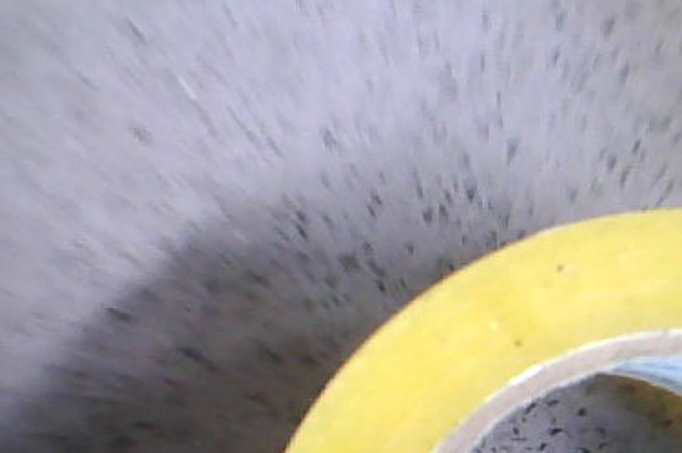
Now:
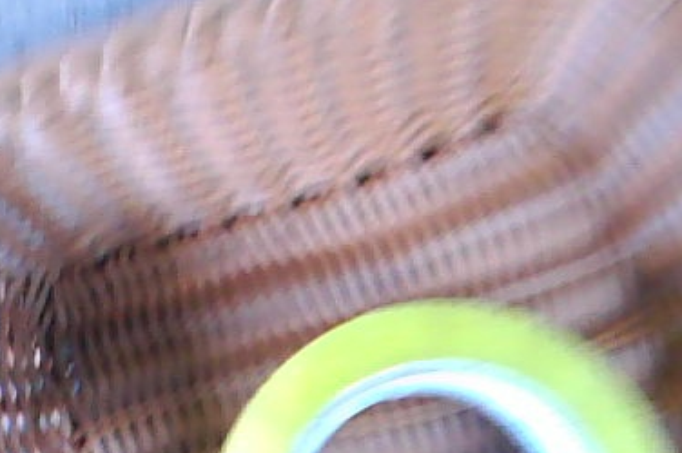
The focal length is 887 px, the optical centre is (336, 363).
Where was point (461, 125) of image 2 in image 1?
out of view
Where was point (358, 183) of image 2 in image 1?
out of view
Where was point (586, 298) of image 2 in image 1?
out of view
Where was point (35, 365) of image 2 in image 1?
out of view
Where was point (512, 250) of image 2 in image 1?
out of view
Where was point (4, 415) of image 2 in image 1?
out of view
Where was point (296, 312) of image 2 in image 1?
out of view
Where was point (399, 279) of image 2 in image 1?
out of view
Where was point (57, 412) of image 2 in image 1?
out of view
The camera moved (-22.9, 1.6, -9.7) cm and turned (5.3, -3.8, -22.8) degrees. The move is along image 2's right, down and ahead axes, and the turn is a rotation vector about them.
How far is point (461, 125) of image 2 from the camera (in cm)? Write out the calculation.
Match in image 1: out of view, so can't triangulate
Depth: about 27.5 cm
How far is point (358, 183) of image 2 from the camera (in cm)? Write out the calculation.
Match in image 1: out of view, so can't triangulate
Depth: about 28.4 cm
